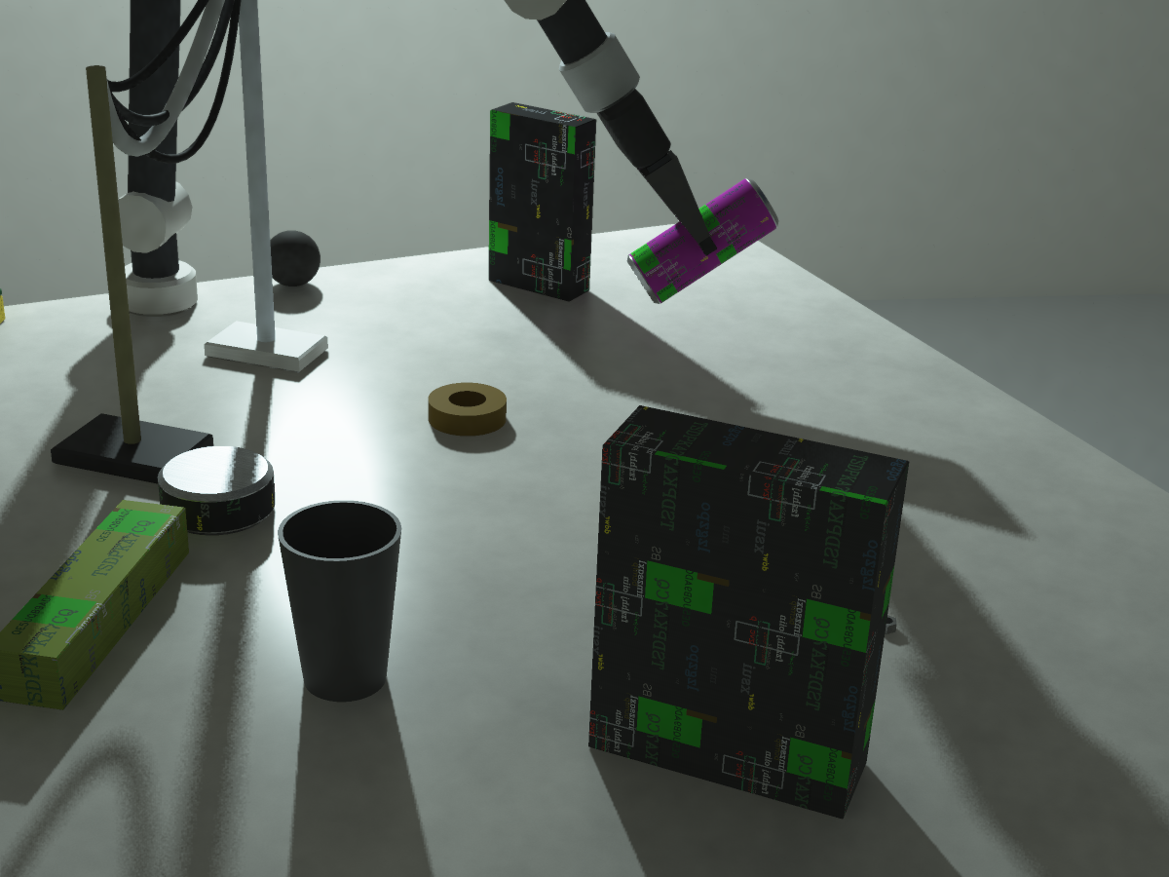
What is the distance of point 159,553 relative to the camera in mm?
1105

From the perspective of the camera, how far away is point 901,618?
3.663 ft

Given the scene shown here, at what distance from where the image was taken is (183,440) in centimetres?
128.6

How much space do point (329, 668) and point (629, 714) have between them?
0.190 metres

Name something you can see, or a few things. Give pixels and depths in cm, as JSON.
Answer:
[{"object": "can", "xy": [219, 488], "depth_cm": 117.5}]

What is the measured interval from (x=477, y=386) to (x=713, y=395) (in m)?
0.213

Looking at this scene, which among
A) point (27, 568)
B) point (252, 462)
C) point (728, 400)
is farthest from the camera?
point (728, 400)

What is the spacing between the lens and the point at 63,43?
366.1cm

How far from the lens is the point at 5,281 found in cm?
388.7

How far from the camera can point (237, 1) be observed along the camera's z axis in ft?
4.334

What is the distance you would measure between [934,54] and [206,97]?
69.83 inches

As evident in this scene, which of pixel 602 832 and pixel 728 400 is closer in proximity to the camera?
pixel 602 832

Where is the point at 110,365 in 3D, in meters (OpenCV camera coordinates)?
(-0.427, -0.065, 1.446)

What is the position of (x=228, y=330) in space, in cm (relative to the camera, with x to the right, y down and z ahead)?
(-33.0, -10.0, 149.0)

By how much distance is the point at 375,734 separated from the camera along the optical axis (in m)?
0.977

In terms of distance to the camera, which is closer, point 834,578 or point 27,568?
point 834,578

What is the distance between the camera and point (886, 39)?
3.942 metres

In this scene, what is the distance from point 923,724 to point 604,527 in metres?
0.260
